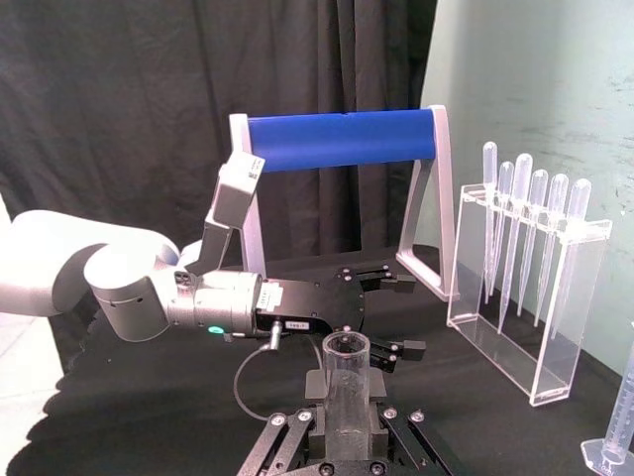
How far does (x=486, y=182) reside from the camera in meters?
0.446

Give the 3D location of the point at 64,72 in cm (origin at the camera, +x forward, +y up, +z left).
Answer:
(98.8, 43.8, 65.5)

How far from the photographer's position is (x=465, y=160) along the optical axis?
1.118m

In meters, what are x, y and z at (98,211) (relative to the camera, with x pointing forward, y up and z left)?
(1.119, 0.094, 0.642)

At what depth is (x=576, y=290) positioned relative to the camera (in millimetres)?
352

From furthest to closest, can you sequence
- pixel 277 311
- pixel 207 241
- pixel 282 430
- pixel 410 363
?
1. pixel 410 363
2. pixel 277 311
3. pixel 207 241
4. pixel 282 430

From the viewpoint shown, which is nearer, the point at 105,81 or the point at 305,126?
the point at 305,126

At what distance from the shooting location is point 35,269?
1.034 feet

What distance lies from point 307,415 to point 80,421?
1.179 feet

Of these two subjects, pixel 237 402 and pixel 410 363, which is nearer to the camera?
pixel 237 402

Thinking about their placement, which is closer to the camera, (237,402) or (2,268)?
(2,268)

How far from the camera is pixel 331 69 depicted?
37.16 inches

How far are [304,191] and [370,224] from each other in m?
0.251

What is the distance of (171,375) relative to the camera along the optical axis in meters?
0.453

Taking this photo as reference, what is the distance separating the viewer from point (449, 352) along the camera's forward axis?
47.0 centimetres

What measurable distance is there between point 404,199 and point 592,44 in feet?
1.452

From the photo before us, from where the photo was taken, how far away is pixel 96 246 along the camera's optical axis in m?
0.341

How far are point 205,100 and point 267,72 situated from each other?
188 millimetres

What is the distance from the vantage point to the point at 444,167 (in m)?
0.556

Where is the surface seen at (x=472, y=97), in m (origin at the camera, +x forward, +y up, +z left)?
(1.054, 0.398, -0.411)

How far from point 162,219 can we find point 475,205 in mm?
957

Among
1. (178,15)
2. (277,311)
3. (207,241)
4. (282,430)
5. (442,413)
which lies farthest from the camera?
(178,15)

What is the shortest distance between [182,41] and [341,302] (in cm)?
95.8
